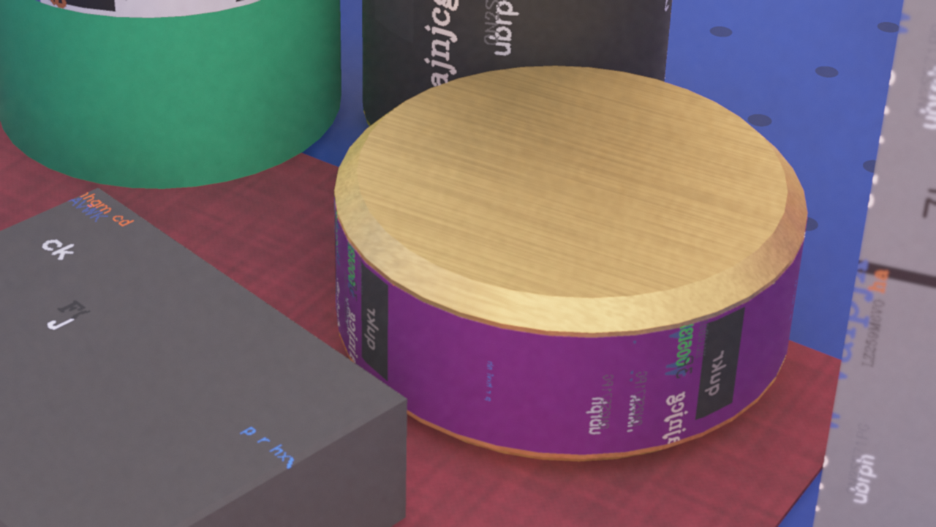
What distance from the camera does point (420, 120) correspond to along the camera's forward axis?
36.2 cm

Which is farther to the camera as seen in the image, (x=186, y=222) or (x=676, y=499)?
(x=186, y=222)

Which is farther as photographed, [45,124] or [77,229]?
[45,124]

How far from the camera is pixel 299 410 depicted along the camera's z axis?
1.001 ft

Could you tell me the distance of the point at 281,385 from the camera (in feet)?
1.017

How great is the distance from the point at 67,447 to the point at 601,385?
8.8 cm

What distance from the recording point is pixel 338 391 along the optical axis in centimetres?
30.9

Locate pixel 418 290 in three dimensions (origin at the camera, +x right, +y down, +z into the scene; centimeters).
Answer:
(-0.8, 0.5, 32.4)

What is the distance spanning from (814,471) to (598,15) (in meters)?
0.104

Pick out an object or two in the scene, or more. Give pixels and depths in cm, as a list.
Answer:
- can (567, 260): 32.6 cm

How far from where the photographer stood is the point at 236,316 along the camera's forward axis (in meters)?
0.325

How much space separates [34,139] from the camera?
1.342ft

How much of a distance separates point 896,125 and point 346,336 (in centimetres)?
16.9

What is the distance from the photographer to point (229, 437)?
0.982 ft

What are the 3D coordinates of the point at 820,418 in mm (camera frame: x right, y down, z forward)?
(63, 28, 349)

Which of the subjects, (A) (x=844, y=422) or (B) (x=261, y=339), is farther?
(B) (x=261, y=339)

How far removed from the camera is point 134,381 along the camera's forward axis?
31.0cm

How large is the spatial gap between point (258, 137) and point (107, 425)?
0.118m
